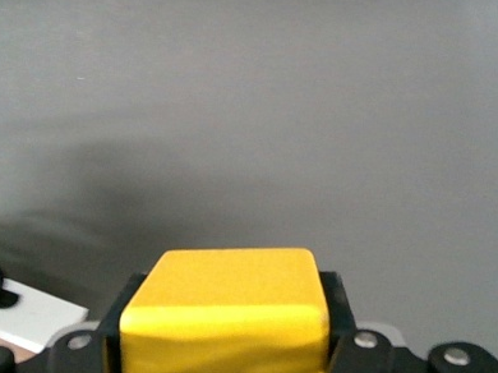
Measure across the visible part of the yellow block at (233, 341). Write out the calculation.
Physical size ≈ 5.4 cm
Edges: (120, 341), (327, 341)
Apparent size = 327 − 120 = 207 px
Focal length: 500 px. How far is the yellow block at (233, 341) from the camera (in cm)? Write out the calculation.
Distance from the camera = focal length × physical size ÷ apparent size = 500 × 5.4 ÷ 207 = 13.0 cm
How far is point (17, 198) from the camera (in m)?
0.66
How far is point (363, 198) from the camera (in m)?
0.58
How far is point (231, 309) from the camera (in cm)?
13.2
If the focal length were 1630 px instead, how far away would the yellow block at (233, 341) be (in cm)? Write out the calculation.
Distance from the camera = focal length × physical size ÷ apparent size = 1630 × 5.4 ÷ 207 = 42.5 cm
